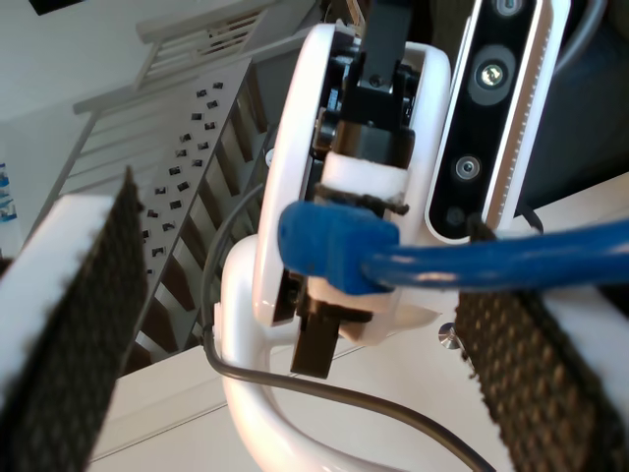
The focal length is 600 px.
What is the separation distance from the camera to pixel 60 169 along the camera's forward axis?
271.5 cm

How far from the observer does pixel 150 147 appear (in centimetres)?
283.2

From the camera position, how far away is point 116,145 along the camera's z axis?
9.165 ft

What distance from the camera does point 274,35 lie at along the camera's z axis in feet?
9.72

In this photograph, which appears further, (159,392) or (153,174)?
(153,174)

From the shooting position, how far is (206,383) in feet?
3.72

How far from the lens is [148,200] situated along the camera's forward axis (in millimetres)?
2800

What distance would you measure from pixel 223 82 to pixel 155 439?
6.969 ft

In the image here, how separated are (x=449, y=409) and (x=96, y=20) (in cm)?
236.7

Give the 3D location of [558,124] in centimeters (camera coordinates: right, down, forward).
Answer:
(44.7, -20.6, 113.6)

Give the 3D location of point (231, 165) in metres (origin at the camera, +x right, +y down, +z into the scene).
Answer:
(-0.466, -0.353, 3.094)

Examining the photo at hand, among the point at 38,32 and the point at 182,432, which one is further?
the point at 38,32

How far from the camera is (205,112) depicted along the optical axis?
289.0 cm

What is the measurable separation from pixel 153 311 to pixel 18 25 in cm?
137.7

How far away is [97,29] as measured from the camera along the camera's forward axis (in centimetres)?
268.1

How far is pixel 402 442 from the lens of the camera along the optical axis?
1.05 metres

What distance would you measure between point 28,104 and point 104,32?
46.2 cm

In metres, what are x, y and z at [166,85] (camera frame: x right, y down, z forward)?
(-0.733, -0.704, 2.846)

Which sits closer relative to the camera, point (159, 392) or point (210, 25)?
point (159, 392)

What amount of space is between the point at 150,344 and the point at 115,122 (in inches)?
40.86

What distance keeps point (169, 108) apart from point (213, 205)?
509 mm
